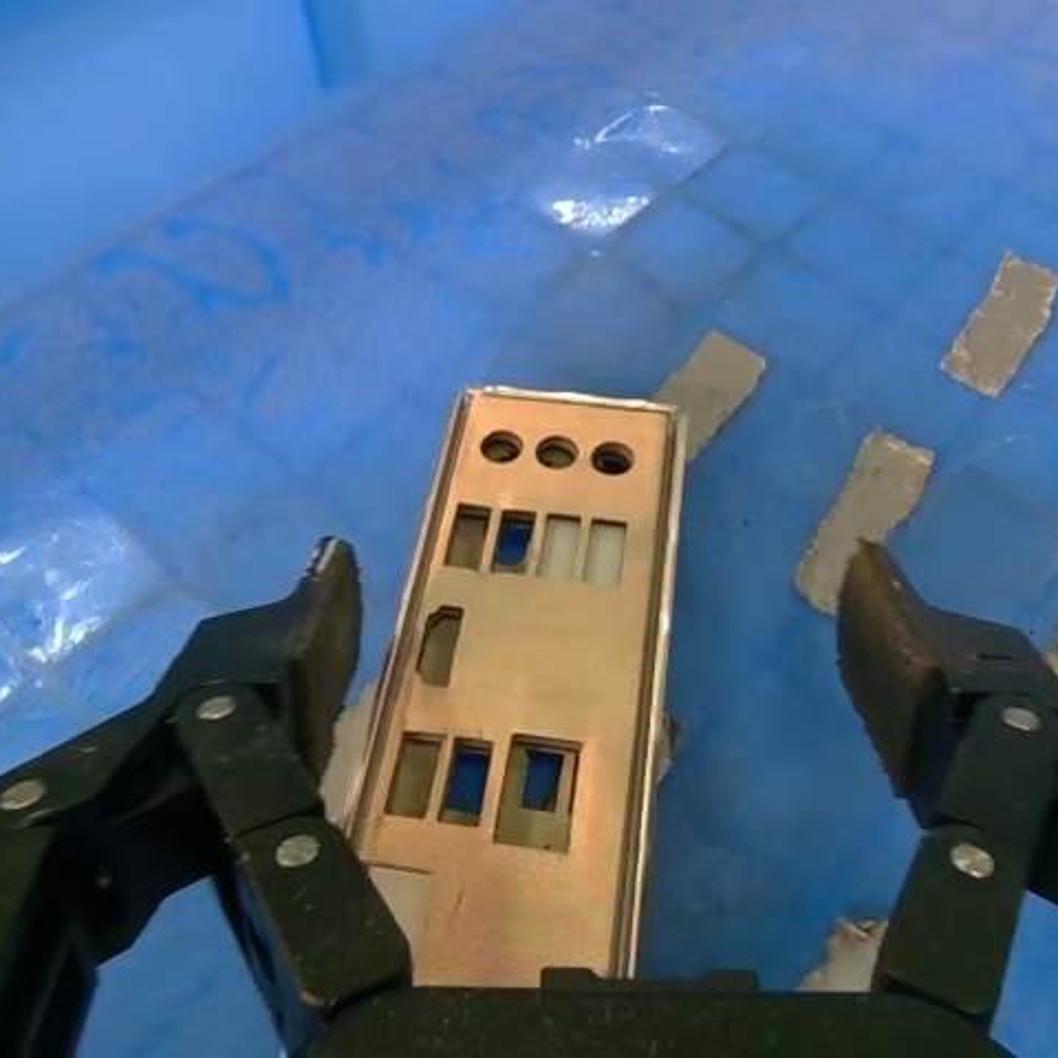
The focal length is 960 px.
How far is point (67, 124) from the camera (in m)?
0.250
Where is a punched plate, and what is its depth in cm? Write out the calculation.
Location: (510, 770)
Opposite edges: (385, 678), (662, 705)
Size in pixels = √((662 - 385)² + (705 - 678)²) = 278 px
Physical size ≈ 5.0 cm
Depth = focal length · physical size / size in pixels = 960 · 5.0 / 278 = 17.3 cm
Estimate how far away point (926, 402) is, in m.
0.229
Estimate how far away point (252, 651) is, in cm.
12.9
